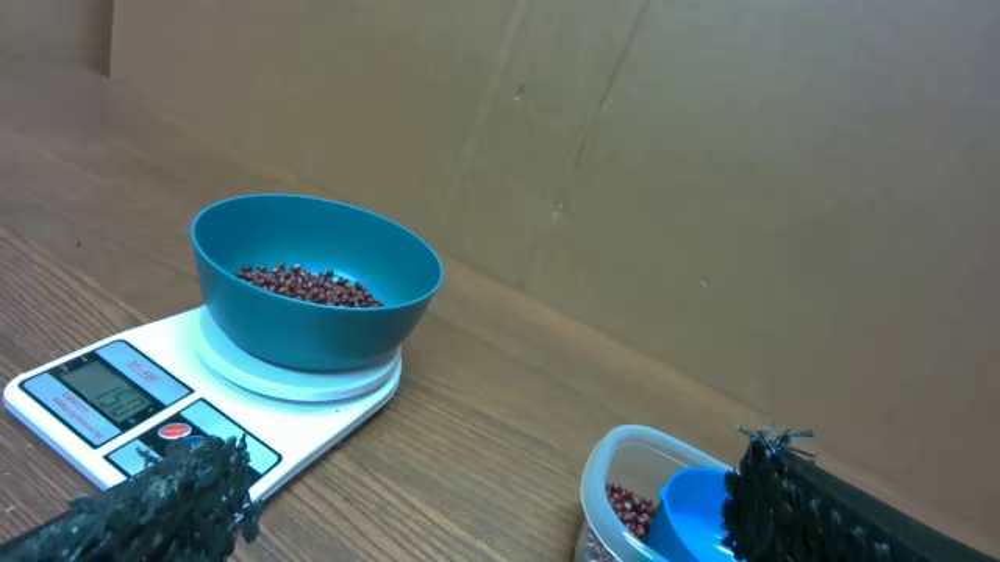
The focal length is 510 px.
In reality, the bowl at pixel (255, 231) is 13.7 centimeters wide.
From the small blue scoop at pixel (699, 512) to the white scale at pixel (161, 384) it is 33.5 centimeters.
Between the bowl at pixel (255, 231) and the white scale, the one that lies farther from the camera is the bowl.
